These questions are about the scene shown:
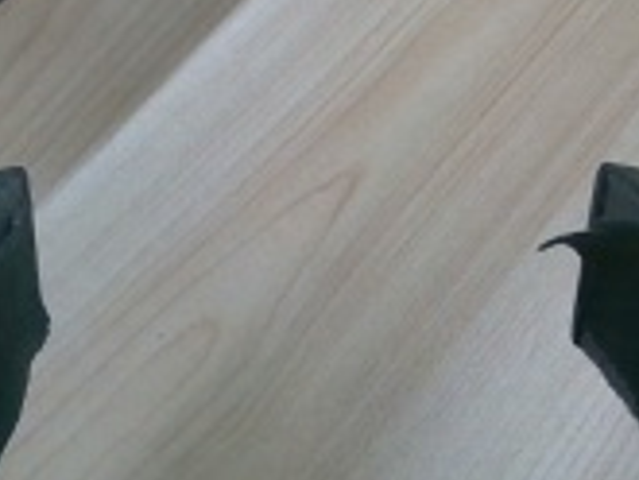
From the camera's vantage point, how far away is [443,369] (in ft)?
0.62

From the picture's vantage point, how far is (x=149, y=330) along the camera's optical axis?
0.601 feet

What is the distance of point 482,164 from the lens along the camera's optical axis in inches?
8.08

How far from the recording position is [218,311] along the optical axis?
186 millimetres

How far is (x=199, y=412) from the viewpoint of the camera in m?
0.18

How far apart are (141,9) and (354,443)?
116mm

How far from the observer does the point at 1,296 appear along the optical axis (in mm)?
89

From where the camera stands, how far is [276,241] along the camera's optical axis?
0.19m

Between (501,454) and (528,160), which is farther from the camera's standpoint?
(528,160)

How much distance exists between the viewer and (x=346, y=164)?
201 millimetres

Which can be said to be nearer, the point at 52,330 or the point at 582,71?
the point at 52,330

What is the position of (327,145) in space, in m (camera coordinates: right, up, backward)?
(0.001, 0.023, -0.202)

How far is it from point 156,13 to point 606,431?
144mm

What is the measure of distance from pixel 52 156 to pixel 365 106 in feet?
0.25

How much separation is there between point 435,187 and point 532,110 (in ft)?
0.11

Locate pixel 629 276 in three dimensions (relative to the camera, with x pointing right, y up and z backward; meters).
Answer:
(0.034, -0.004, -0.097)

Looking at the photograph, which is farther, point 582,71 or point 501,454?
point 582,71

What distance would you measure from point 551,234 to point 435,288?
32mm

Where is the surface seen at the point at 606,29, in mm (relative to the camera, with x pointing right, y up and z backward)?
(73, 54, -221)

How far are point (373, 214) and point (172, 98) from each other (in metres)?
0.06

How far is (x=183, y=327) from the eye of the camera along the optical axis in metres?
0.18
